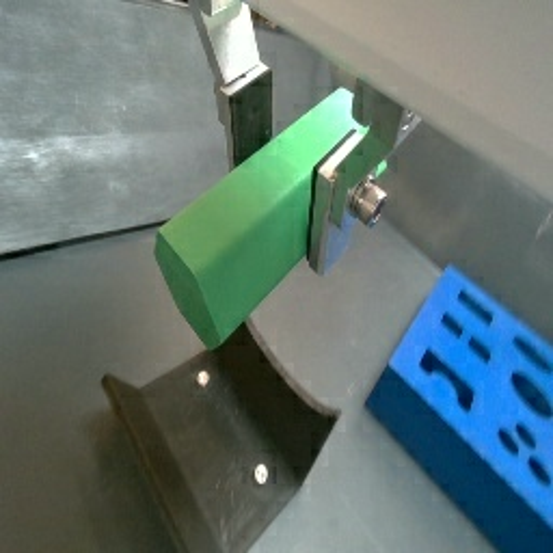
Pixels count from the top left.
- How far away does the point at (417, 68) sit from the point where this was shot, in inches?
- 2.7 inches
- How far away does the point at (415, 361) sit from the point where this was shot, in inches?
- 12.5 inches
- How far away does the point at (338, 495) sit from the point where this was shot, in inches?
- 10.6 inches
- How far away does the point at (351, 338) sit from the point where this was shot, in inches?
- 15.3 inches
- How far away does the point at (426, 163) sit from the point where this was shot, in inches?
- 22.3 inches
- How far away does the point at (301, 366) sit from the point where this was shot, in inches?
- 13.4 inches
